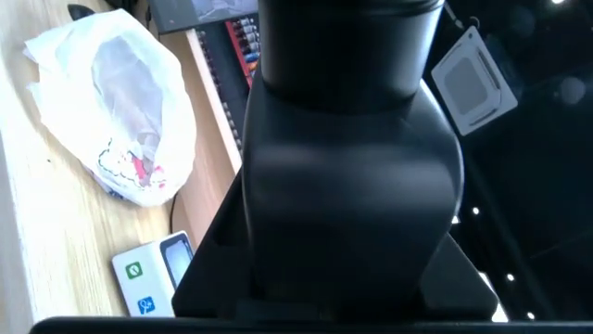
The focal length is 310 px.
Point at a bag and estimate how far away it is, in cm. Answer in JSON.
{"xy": [109, 96], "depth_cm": 55.8}
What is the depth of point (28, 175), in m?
0.306
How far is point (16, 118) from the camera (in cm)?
31.8
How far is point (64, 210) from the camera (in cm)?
33.8
